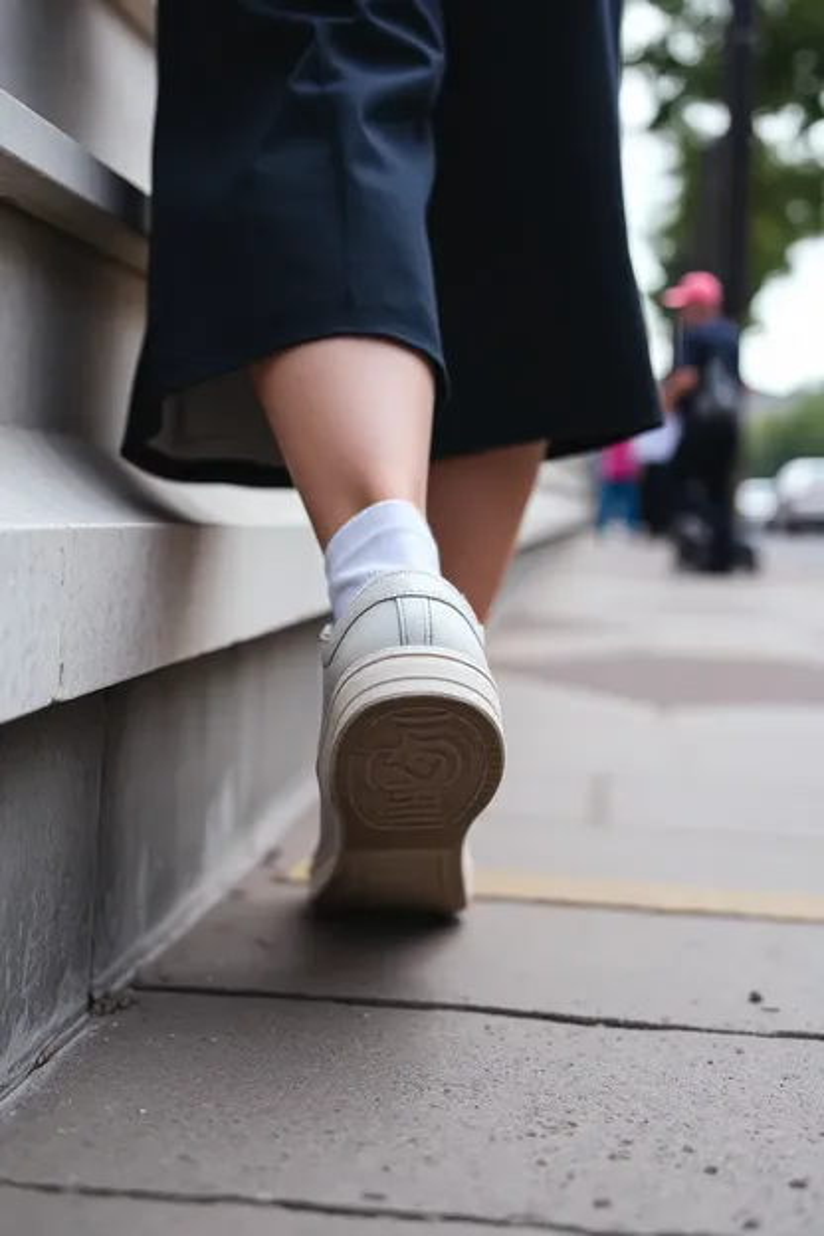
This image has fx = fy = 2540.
Side to side, the width of the white sneaker is about 0.3 feet.
The direct distance between the white sneaker @ <403, 747> and the white ankle sock @ <377, 549> works out to 0.4 feet.
